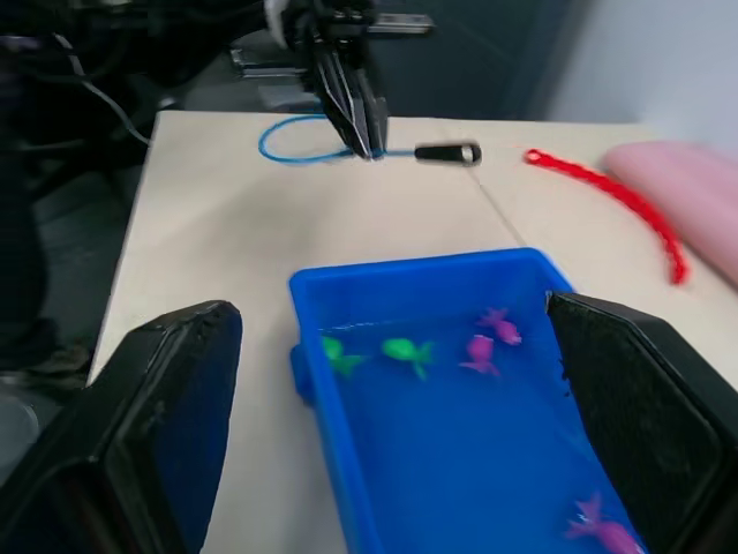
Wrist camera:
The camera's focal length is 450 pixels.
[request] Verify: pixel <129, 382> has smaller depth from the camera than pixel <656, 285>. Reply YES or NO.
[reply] YES.
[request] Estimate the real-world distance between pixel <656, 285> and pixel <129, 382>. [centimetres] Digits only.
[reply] 52.4
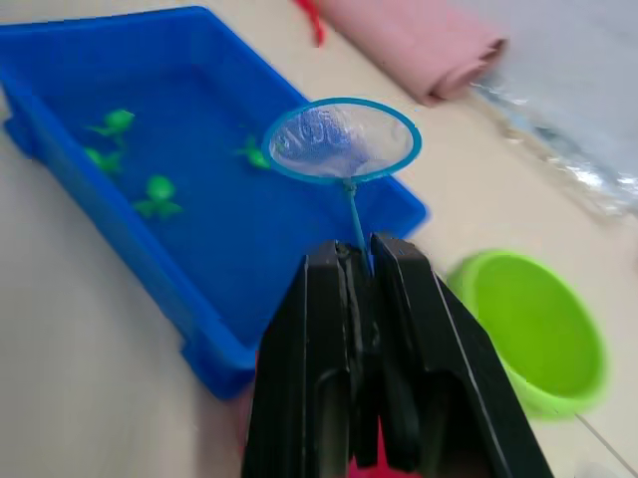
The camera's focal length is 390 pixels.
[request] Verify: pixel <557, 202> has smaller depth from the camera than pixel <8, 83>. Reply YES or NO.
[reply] NO.
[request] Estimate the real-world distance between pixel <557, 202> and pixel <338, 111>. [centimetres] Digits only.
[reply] 51.4
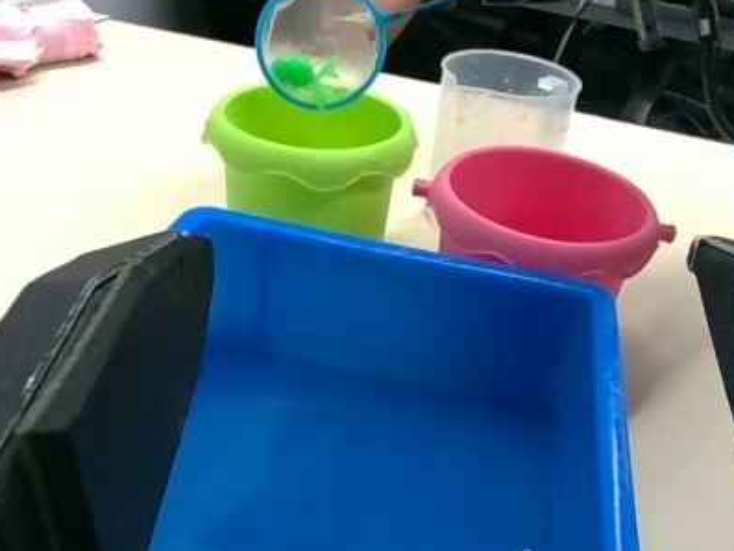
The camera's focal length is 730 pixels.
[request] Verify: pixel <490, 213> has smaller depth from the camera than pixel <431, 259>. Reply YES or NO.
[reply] NO.
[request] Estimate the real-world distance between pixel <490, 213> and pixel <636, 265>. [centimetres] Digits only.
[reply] 10.2
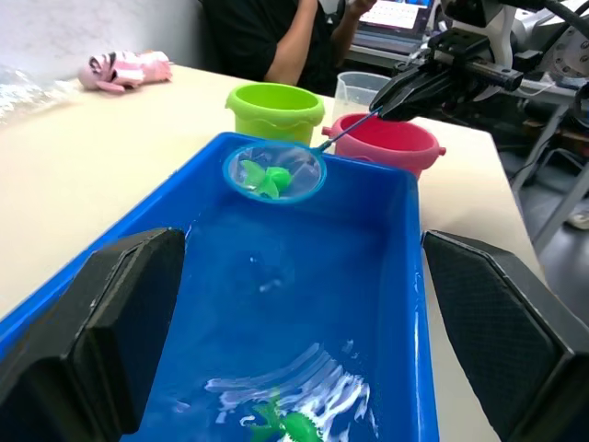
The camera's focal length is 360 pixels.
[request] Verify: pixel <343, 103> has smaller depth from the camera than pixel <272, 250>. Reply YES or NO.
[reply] NO.
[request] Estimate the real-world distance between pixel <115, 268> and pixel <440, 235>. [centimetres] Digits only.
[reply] 7.7
